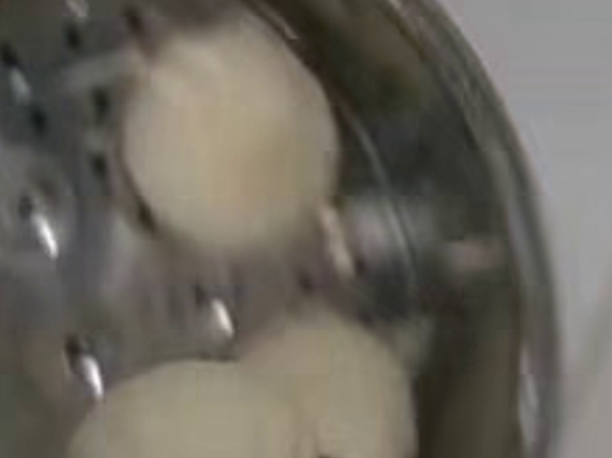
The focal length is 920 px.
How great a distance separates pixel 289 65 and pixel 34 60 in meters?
0.089

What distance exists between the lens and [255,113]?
0.302 metres

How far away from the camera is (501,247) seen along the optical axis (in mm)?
337

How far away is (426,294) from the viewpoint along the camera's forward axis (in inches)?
14.43

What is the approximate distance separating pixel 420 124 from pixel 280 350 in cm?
9.5

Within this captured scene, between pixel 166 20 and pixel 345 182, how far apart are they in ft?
0.311

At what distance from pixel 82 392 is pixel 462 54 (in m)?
0.171

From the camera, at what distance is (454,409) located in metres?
0.348

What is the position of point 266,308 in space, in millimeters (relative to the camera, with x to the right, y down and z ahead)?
(-16, 30, 346)

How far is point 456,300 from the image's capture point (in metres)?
0.357

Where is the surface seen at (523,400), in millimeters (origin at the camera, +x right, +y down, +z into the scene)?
(72, 59, 325)

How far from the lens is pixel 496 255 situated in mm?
341

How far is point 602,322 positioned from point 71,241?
16.69 inches

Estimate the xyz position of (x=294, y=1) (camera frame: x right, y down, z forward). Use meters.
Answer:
(-0.006, -0.082, 0.340)

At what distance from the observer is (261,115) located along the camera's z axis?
303mm

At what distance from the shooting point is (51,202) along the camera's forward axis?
31.6 centimetres

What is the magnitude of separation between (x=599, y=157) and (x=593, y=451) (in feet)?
0.625

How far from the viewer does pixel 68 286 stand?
0.315m
